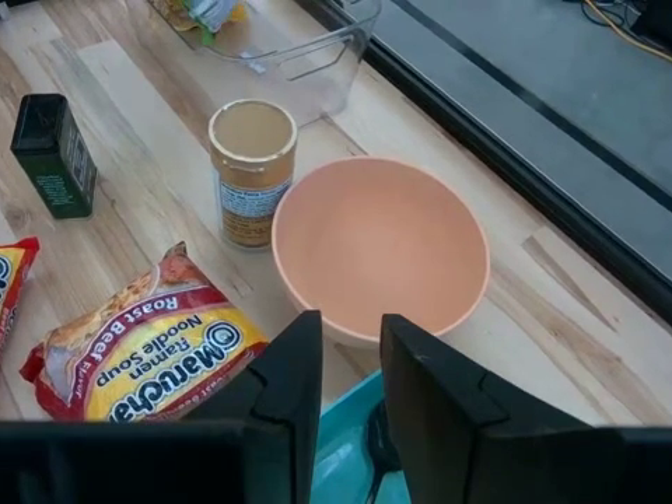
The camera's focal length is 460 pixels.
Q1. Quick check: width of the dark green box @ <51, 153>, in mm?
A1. 48 mm

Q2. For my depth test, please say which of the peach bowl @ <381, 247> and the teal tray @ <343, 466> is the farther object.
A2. The peach bowl

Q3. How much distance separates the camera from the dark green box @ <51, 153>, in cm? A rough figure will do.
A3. 31 cm

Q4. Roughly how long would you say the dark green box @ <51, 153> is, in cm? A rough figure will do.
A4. 10 cm

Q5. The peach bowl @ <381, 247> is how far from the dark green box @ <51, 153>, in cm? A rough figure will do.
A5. 25 cm

